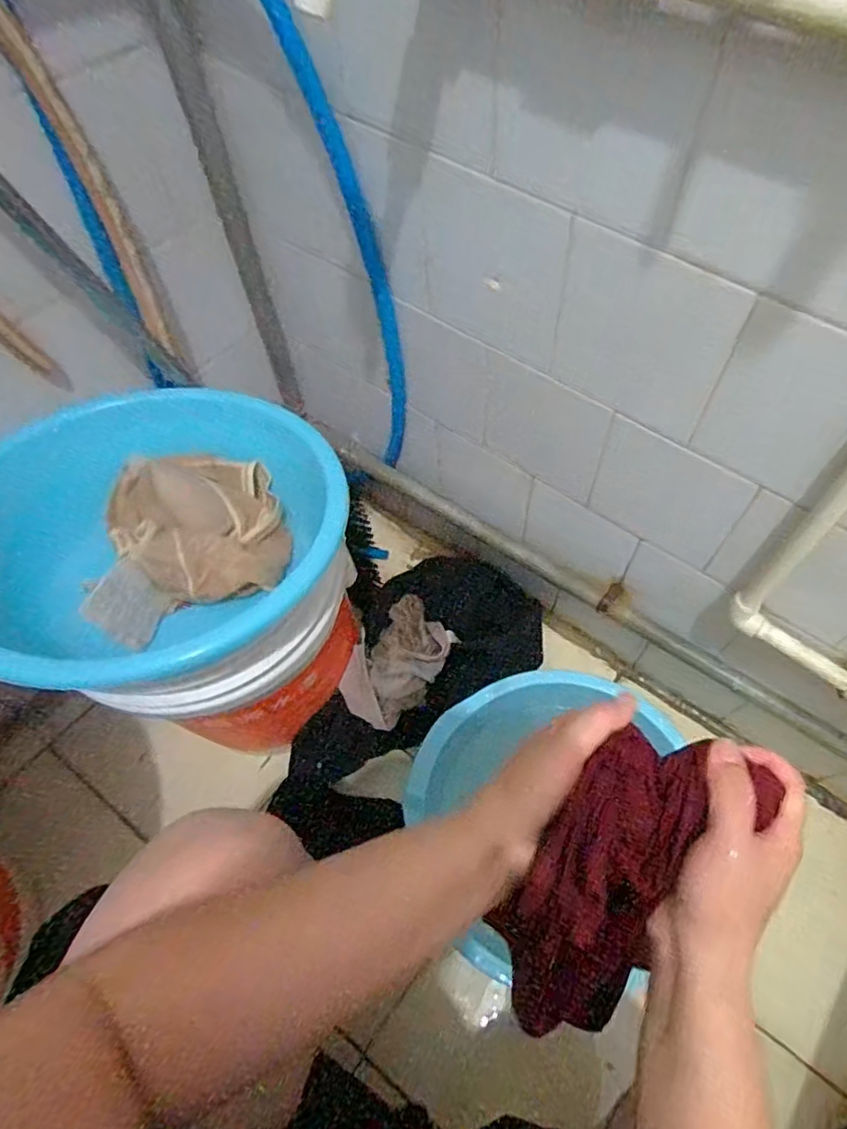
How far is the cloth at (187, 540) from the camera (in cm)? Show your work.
Edges: (110, 540), (293, 540)
Physical size ≈ 18.3 cm
Size in the image = 293 - 110 = 183 px
Focal length ≈ 570 px
Distance from the camera = focal length · physical size / size in the image = 570 · 18.3 / 183 = 57.0 cm
